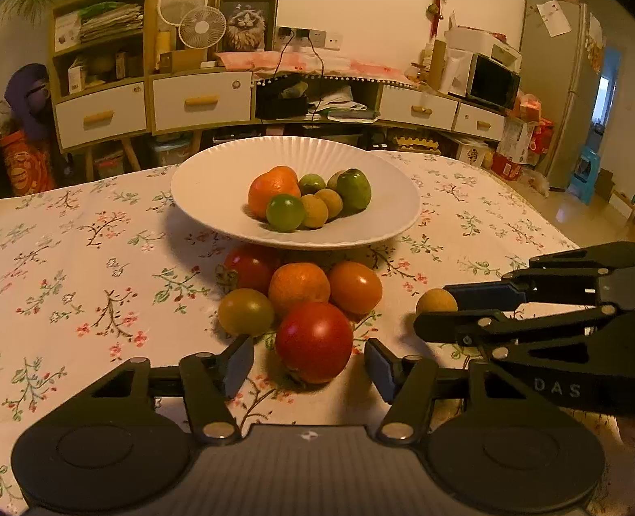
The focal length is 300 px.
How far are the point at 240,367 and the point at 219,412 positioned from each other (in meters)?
0.052

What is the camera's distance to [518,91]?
130.6cm

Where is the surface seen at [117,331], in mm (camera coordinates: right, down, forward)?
(-123, 44, 153)

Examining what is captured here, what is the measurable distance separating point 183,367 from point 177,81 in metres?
1.084

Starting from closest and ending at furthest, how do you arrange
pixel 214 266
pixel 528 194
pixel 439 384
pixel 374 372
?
pixel 439 384 < pixel 374 372 < pixel 214 266 < pixel 528 194

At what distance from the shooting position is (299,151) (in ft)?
1.051

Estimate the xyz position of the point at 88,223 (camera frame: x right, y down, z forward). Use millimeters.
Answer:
(-216, -36, 226)

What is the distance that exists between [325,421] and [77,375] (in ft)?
0.467

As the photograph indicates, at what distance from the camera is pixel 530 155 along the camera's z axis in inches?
60.06

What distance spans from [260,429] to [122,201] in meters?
0.293

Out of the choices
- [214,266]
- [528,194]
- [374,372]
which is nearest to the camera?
[374,372]

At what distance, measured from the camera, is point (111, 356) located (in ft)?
0.454

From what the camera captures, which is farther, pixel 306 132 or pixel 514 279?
pixel 306 132

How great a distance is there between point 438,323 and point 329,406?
70 mm

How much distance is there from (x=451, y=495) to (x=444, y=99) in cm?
156.9

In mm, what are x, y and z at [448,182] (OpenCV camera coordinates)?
(181, -105, 384)

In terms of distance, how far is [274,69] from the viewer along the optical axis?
0.940m

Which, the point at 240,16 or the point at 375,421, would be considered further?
the point at 240,16

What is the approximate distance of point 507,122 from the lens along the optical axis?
1444mm

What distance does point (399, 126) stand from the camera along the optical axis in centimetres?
127.0

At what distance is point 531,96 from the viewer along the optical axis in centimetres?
129.1

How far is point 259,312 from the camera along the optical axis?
156mm
